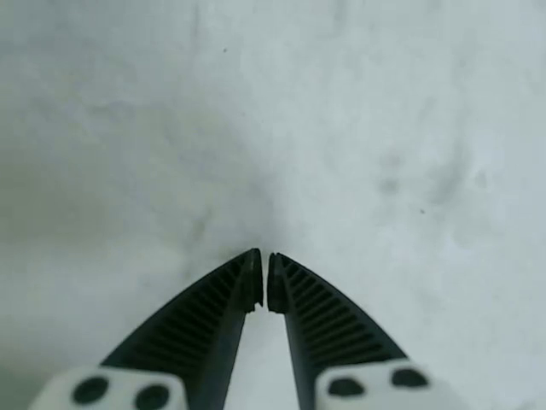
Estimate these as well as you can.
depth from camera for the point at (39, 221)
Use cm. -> About 12.0 centimetres.
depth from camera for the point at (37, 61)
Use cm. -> About 10.5 centimetres.
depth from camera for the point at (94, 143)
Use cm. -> About 11.2 centimetres.
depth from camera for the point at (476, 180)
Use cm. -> About 11.9 centimetres.
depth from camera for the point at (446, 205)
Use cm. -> About 12.1 centimetres.
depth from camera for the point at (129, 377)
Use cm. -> About 7.4 centimetres.
